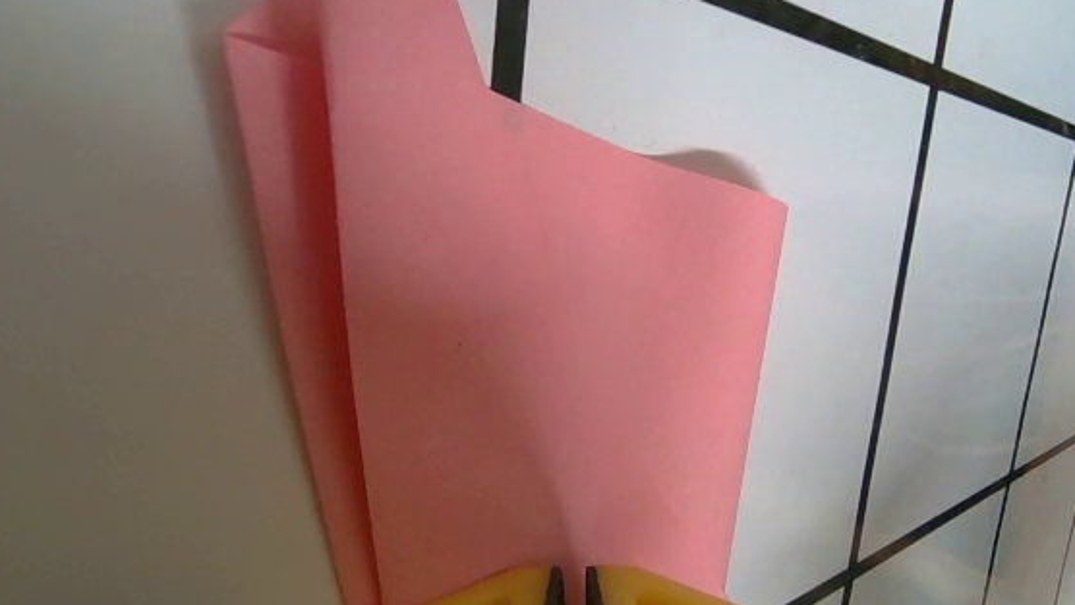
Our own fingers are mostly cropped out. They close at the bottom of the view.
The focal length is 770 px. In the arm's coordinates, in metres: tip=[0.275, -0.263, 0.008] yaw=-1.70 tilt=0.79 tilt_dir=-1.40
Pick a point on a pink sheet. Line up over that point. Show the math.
Pink sheet: at (548, 310)
Where the gripper would land: (567, 593)
Error right in the picture ≈ -0.003 m
Error up in the picture ≈ 0.037 m
Picture right, in the arm's axes = (cos(yaw), sin(yaw)) = (cos(-1.70), sin(-1.70)) = (-0.129, -0.992)
Picture up, in the arm's axes = (-sin(yaw), cos(yaw)) = (0.992, -0.129)
Move = error right × picture right + error up × picture up = -0.003 × (-0.129, -0.992) + 0.037 × (0.992, -0.129) = (0.037, -0.002) m
New position = tip + move = (0.275, -0.263) + (0.037, -0.002) = (0.312, -0.265) m
Length of the move = √(0.037² + (-0.002)²) = 0.037 m
Lined up before moving (within 0.02 m)? 0.037 ≥ 0.02, so no
